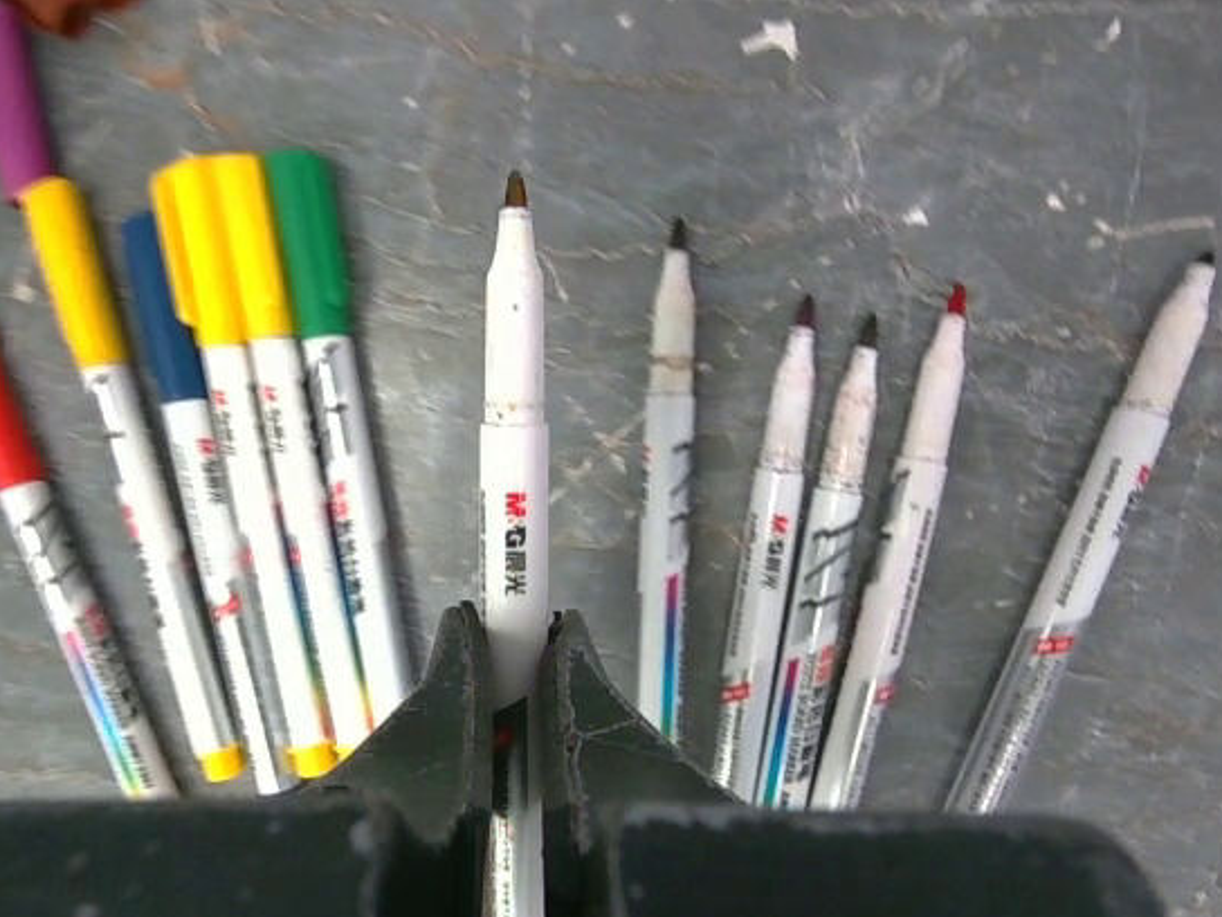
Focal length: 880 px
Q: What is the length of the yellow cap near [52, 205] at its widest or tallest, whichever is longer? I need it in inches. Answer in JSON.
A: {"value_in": 1.7}
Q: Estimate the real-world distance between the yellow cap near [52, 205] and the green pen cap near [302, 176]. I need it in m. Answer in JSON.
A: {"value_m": 0.058}
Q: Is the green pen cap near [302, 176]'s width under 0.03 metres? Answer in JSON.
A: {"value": true}
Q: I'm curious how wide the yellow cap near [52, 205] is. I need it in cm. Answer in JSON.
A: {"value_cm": 1.3}
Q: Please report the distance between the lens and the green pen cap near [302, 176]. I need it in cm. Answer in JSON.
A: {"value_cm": 18.2}
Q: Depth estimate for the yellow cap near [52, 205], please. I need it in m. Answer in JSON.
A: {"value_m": 0.191}
